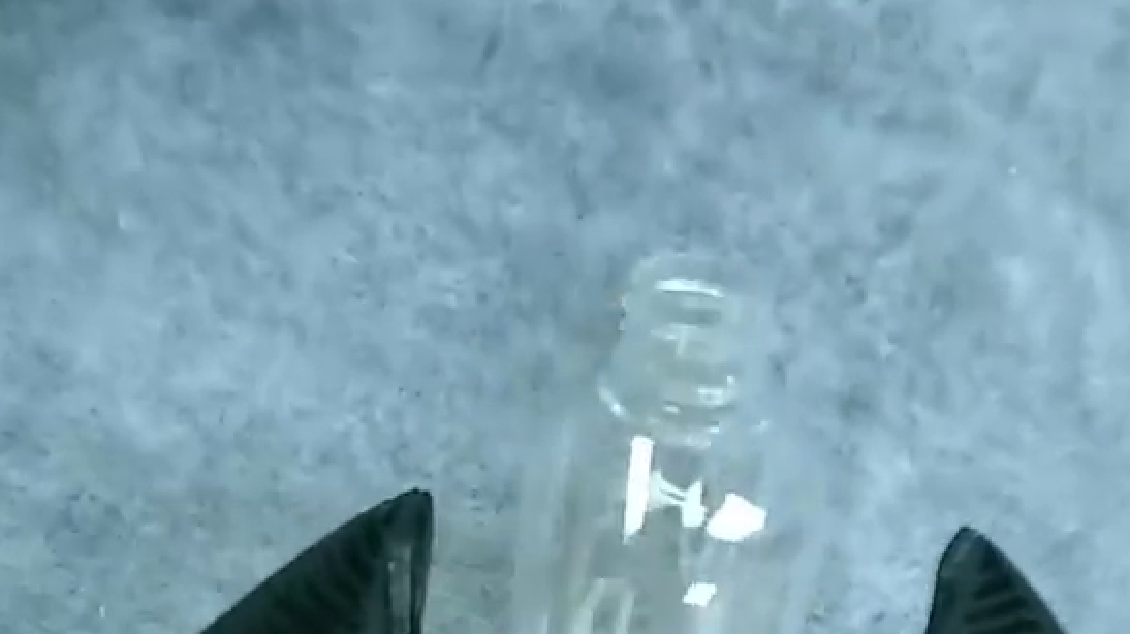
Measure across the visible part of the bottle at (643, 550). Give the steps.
Physical size ≈ 5.0 cm
Endpoints: (516, 543), (817, 561)
Size in pixels = sqrt((817 - 516)^2 + (561 - 543)^2) = 302 px
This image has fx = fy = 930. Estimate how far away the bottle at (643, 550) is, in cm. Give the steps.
Distance = focal length * physical size / size in pixels = 930 * 5.0 / 302 = 15.4 cm
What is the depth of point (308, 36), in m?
0.12
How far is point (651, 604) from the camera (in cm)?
15.9
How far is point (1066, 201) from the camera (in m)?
0.13
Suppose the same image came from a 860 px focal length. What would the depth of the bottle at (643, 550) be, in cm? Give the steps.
Distance = focal length * physical size / size in pixels = 860 * 5.0 / 302 = 14.2 cm
